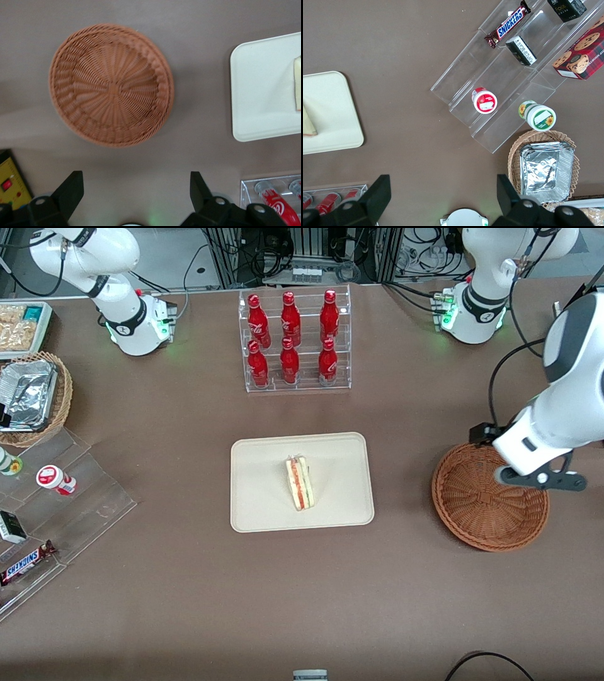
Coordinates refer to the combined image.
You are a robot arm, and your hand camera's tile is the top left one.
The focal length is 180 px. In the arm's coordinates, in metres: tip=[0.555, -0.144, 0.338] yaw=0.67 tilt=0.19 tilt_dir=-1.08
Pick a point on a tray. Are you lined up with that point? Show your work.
Tray: at (263, 94)
Where the gripper would land: (150, 92)
Gap right in the image: about 0.296 m
Gap up in the image: about -0.008 m
Image right, in the arm's axes = (cos(yaw), sin(yaw)) = (cos(0.67), sin(0.67)) = (0.784, 0.621)
Image up, in the arm's axes = (-sin(yaw), cos(yaw)) = (-0.621, 0.784)
Move = gap right * image right + gap up * image up = 0.296 * (0.784, 0.621) + (-0.008) * (-0.621, 0.784) = (0.237, 0.178) m
Goal = tip + move = (0.555, -0.144) + (0.237, 0.178) = (0.792, 0.034) m
Length of the move = sqrt(0.237^2 + 0.178^2) = 0.296 m
Lined up (within 0.02 m)? 0.296 >= 0.02, so no
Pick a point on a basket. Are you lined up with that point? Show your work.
Basket: at (111, 84)
Where the gripper would land: (150, 92)
Gap right in the image: about -0.098 m
Gap up in the image: about 0.021 m
Image right, in the arm's axes = (cos(yaw), sin(yaw)) = (cos(0.67), sin(0.67)) = (0.784, 0.621)
Image up, in the arm's axes = (-sin(yaw), cos(yaw)) = (-0.621, 0.784)
Move = gap right * image right + gap up * image up = -0.098 * (0.784, 0.621) + 0.021 * (-0.621, 0.784) = (-0.090, -0.044) m
Goal = tip + move = (0.555, -0.144) + (-0.090, -0.044) = (0.465, -0.188) m
Length of the move = sqrt((-0.090)^2 + (-0.044)^2) = 0.100 m
Lined up (within 0.02 m)? 0.100 >= 0.02, so no
